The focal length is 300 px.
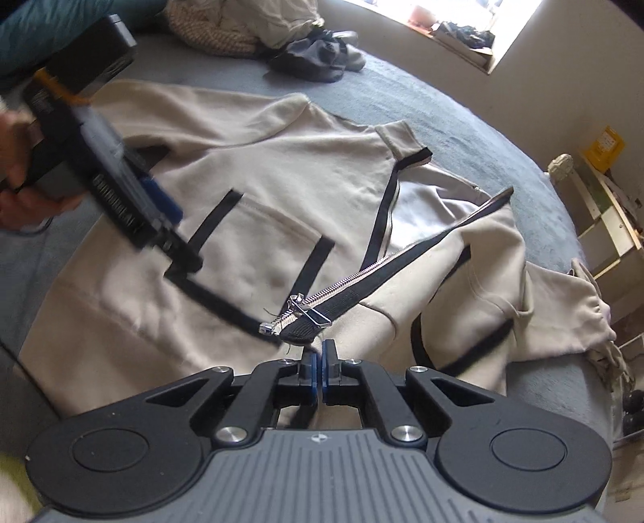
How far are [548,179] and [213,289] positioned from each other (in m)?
1.15

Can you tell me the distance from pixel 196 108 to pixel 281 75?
0.811 ft

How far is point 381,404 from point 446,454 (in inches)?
0.89

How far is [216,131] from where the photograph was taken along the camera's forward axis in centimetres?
32.3

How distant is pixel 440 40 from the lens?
3.861ft

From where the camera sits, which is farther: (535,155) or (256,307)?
(535,155)

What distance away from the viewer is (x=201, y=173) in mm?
288

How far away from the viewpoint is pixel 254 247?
27.5 cm

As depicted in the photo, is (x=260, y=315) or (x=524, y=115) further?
(x=524, y=115)

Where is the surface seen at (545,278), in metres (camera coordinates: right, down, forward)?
(0.391, 0.003, 0.416)

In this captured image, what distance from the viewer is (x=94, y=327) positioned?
18.8 cm

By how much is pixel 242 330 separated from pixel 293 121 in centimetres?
30.1

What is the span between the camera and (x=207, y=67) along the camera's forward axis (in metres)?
0.44

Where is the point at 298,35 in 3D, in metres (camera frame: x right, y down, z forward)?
(-0.050, -0.546, 0.519)

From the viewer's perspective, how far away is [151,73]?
389 mm

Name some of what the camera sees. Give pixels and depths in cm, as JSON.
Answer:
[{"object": "grey bed cover", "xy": [463, 117], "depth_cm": 74.3}]

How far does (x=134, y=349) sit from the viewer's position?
19.5cm

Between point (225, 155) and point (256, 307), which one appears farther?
point (225, 155)
